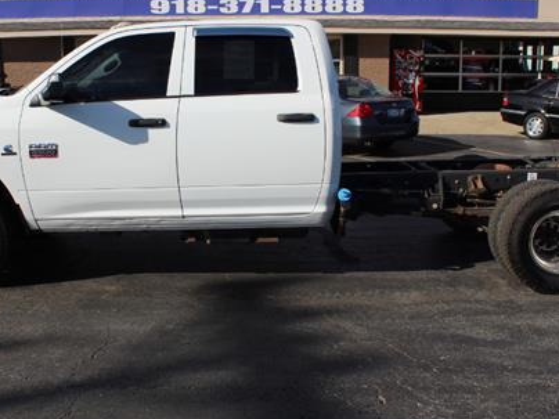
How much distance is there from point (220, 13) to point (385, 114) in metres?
8.41

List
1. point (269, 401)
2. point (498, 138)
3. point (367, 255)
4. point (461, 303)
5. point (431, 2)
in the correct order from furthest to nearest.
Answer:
point (431, 2), point (498, 138), point (367, 255), point (461, 303), point (269, 401)

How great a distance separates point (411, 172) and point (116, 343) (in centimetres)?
290

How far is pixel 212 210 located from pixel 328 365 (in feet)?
5.96

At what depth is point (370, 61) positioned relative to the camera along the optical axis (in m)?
22.5

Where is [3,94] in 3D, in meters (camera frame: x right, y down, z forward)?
(-2.24, -0.93, 6.14)

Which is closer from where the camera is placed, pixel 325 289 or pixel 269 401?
pixel 269 401

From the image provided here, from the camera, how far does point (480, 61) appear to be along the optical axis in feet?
79.4

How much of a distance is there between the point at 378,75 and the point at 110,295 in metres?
17.8

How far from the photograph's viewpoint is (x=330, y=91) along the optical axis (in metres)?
5.91

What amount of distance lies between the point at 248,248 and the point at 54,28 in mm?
15624

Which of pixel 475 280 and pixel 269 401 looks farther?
pixel 475 280

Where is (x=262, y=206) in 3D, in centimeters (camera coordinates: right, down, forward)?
(-14, -2, 598)

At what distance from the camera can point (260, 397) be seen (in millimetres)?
4144

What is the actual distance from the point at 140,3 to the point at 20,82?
432cm

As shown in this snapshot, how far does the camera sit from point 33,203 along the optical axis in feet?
19.4

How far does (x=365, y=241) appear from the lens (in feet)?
26.0

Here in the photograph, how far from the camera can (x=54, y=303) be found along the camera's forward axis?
19.0ft

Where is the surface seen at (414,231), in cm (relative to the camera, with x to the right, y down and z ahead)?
(145, 24, 836)

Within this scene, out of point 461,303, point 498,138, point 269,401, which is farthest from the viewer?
point 498,138

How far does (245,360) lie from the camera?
4689 mm

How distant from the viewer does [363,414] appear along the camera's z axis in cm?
397

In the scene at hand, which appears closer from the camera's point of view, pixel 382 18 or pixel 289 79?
pixel 289 79
